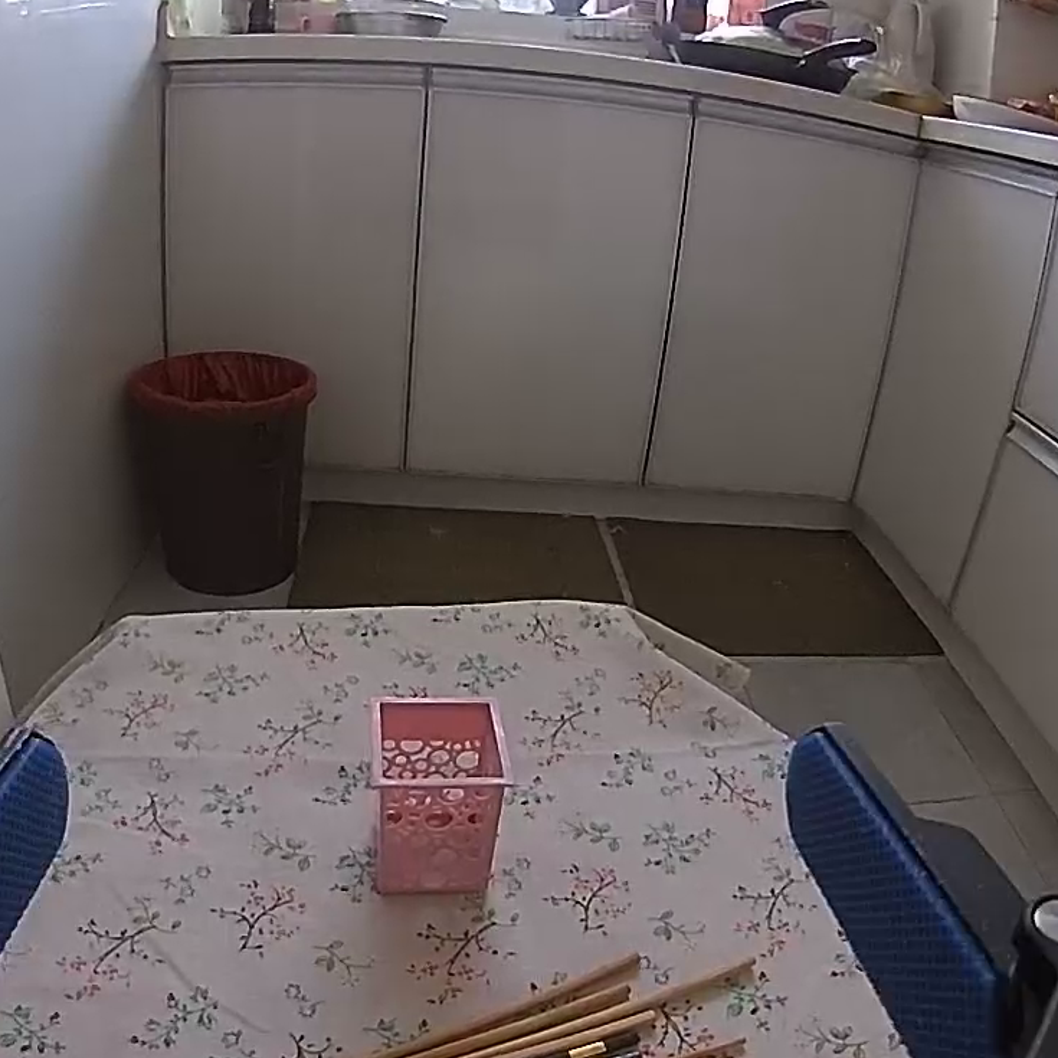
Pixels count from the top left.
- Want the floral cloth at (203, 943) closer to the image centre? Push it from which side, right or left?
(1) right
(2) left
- (2) left
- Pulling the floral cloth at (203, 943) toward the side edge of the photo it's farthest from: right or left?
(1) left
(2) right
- (2) right
